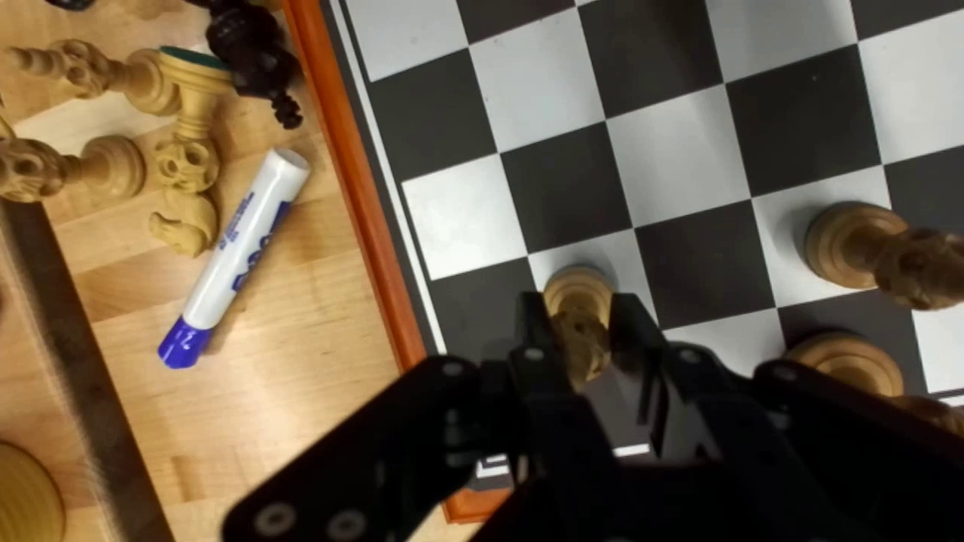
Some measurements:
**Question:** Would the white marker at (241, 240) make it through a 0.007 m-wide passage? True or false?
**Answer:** false

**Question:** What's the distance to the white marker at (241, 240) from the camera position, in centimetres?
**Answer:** I'd estimate 24.4 cm.

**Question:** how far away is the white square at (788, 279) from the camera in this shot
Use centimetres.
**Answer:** Around 19.9 cm.

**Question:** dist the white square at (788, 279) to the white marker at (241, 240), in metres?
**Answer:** Looks like 0.222 m.

